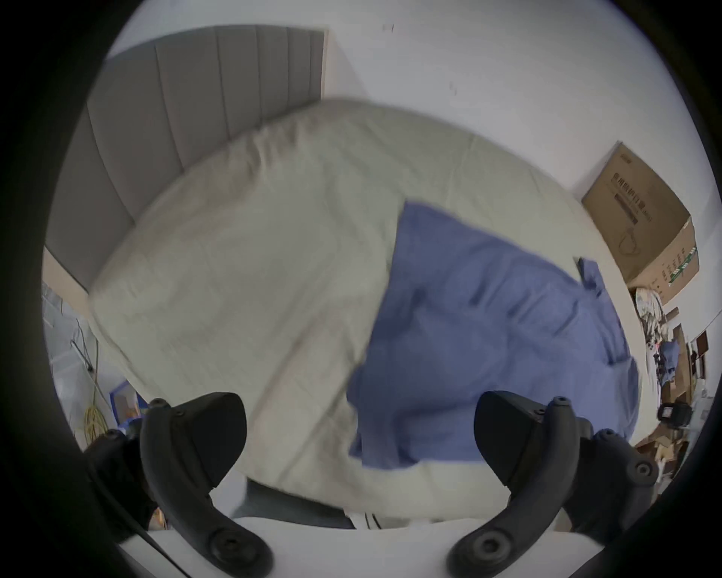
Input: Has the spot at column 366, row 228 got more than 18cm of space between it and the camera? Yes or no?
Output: yes
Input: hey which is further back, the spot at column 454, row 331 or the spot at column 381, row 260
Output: the spot at column 381, row 260
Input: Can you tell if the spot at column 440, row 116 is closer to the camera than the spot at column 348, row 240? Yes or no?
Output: no
